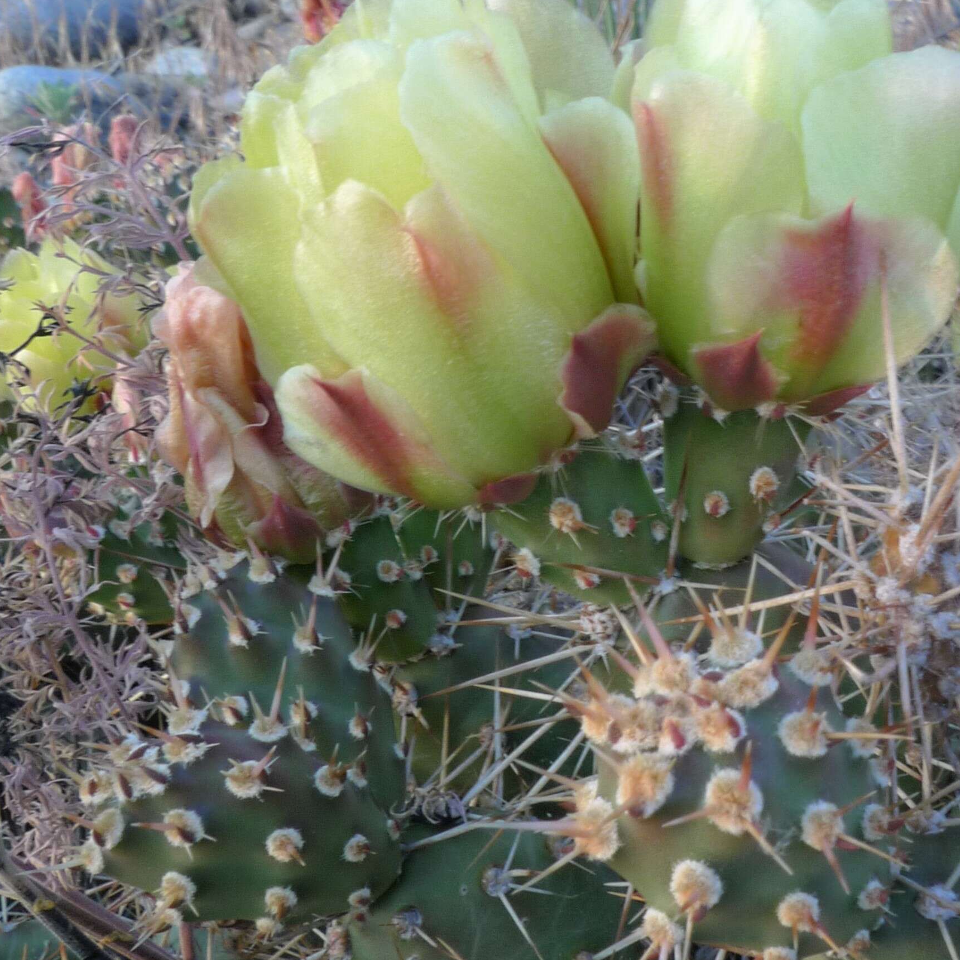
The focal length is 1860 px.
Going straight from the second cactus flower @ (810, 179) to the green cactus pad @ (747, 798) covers 0.060 m.
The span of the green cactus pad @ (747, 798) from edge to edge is 0.033 m.
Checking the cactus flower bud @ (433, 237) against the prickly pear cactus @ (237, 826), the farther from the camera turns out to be the prickly pear cactus.
